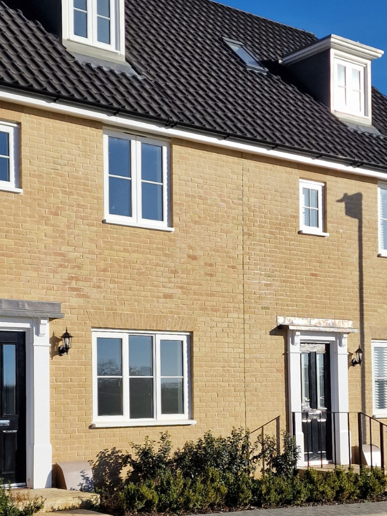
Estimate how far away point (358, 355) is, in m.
17.844
